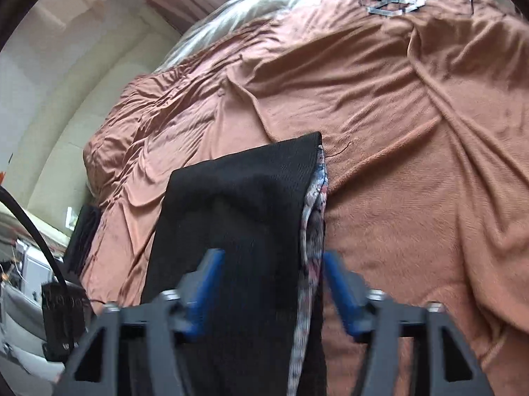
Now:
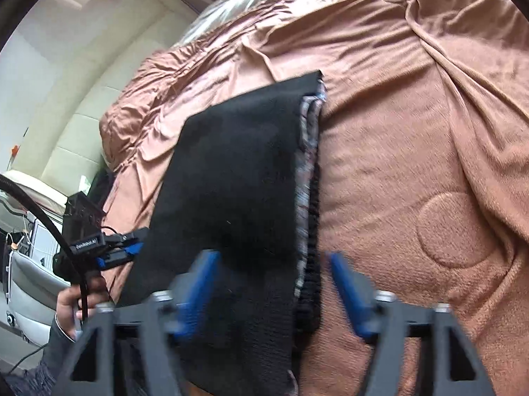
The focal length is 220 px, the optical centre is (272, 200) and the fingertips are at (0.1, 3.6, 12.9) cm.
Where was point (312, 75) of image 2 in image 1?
[311, 137]
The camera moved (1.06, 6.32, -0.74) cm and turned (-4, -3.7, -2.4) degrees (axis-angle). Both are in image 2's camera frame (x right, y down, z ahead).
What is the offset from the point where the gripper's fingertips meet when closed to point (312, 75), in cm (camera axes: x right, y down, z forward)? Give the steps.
In image 1: (311, 137)
Lens distortion: too large to triangulate
Depth ≈ 20.1 cm
Right of the camera ≈ 4.2 cm
Down from the camera ≈ -13.1 cm
Offset = (right, down, depth) − fingertips = (4.2, -13.1, 20.1) − (0.1, 3.6, 12.9) = (4.1, -16.7, 7.2) cm
Is that point where the fingertips would close? no
